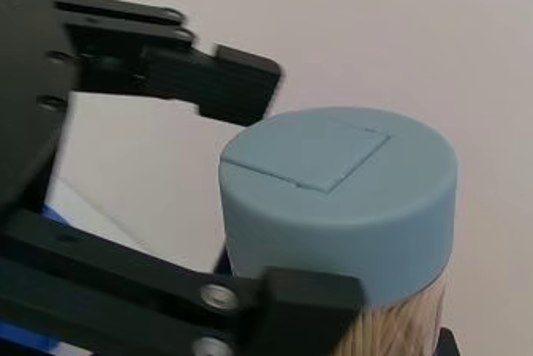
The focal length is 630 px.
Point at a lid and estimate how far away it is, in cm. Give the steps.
Pixel: (339, 189)
Edge pixels: (221, 197), (453, 213)
Span in the image = √((453 − 221)² + (213 − 197)²) = 233 px
Real span ≈ 4.4 cm
Depth = focal length × real span / span in the image = 630 × 4.4 / 233 = 11.9 cm
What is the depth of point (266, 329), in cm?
9.7
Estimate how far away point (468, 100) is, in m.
0.44
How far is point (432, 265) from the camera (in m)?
0.12
